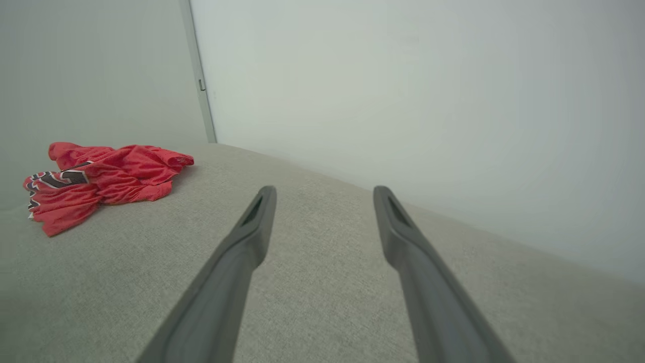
[request] depth from camera for point 556,26
Tell me briefly.
[reply] 34.2 centimeters.
[request] Checking: how far is point 486,142 from point 78,149? Tell me briefly.
[reply] It comes to 70.3 centimeters.
[request] How far is point 194,57 from where the picture was taken? Tell me briefly.
[reply] 77.7 centimeters from the camera.
[request] Is point 270,97 or is point 200,203 the farther one from the camera? Tell me briefly.
[reply] Point 270,97 is the more distant one.
[request] I'd like the distance from the camera to point 196,122. Tell me briefly.
[reply] Close to 84.1 centimeters.
[request] Checking: how far is point 78,149 from my camera right now? Tell me briefly.
[reply] Roughly 38.7 centimeters.
[request] Estimate how far from the lens point 486,142 is. Tell me briefly.
[reply] Its depth is about 44.5 centimeters.
